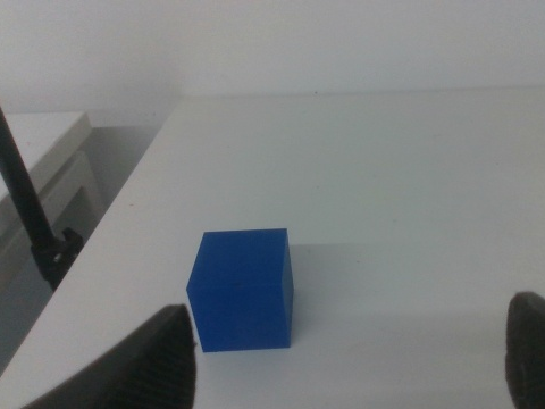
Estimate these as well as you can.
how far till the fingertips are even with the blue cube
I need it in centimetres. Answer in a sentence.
Along where the gripper points, the separation between its tips and the blue cube is 13.4 centimetres.
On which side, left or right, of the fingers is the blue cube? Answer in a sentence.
From the hand's current position, the blue cube is to the left.
